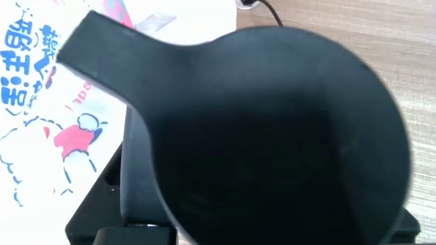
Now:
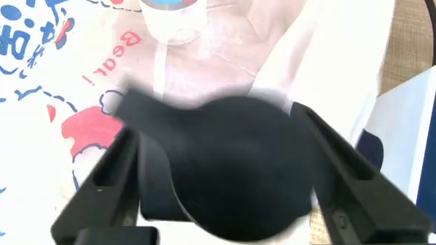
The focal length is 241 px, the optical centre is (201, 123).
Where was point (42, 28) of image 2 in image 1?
[33, 85]
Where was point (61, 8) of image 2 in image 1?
[45, 70]
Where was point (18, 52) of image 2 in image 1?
[21, 102]
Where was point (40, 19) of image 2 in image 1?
[32, 80]
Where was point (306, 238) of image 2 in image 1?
hidden
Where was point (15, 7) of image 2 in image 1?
[18, 77]
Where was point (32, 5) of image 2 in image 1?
[27, 73]
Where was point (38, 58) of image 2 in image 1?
[34, 102]
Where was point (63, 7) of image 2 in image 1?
[46, 69]
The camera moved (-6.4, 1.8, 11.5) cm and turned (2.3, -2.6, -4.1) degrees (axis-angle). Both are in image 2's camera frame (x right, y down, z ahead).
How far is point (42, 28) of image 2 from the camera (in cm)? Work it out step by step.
Match in image 1: (33, 85)
Lens distortion: small
Corrected for the turn = (33, 85) rotated by (-2.3, 2.6, 4.1) degrees = (52, 85)
Shift in y = 85 - 28 = 57 px
Pixels from centre = 85 - 123 = -38 px
Depth = (focal length * move down - pixels from centre * move ahead) / shift = (241 * 1.8 - (-38) * 11.5) / 57 = (433.8 - (-437)) / 57 = 870.8 / 57 = 15.3 cm
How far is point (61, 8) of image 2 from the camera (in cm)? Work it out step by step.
Match in image 1: (45, 70)
Lens distortion: small
Corrected for the turn = (45, 70) rotated by (-2.3, 2.6, 4.1) degrees = (65, 71)
Shift in y = 71 - 8 = 63 px
Pixels from centre = 71 - 123 = -52 px
Depth = (focal length * move down - pixels from centre * move ahead) / shift = (241 * 1.8 - (-52) * 11.5) / 63 = (433.8 - (-598)) / 63 = 1031.8 / 63 = 16.4 cm
